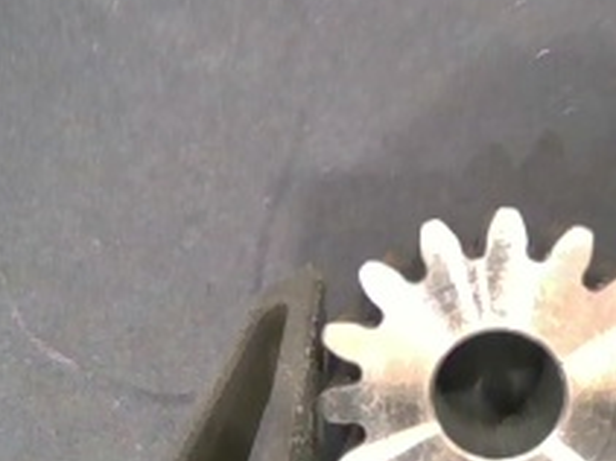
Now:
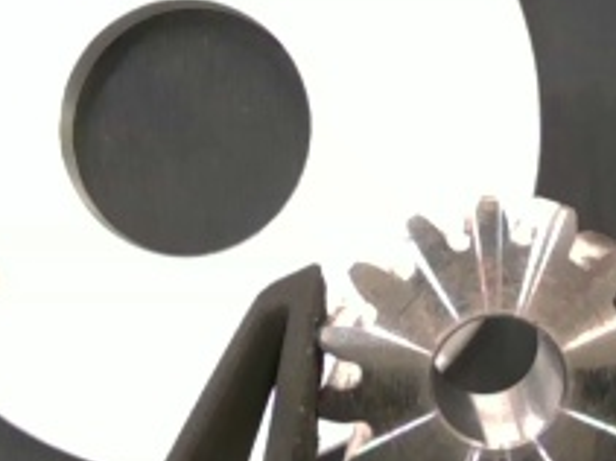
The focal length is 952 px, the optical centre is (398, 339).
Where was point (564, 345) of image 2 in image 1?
moved
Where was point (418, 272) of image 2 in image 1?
moved
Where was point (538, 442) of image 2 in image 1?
moved
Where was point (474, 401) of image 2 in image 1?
moved
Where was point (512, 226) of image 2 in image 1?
moved
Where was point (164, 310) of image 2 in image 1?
out of view
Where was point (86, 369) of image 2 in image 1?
out of view
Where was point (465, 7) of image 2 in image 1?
out of view
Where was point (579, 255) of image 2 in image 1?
moved
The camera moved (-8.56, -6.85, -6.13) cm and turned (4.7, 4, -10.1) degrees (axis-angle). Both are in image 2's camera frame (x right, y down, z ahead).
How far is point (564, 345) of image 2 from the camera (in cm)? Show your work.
Match in image 1: it moved, so can't triangulate
Estimated depth ≈ 10.7 cm
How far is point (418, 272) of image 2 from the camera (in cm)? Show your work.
Match in image 1: it moved, so can't triangulate
Estimated depth ≈ 10.9 cm
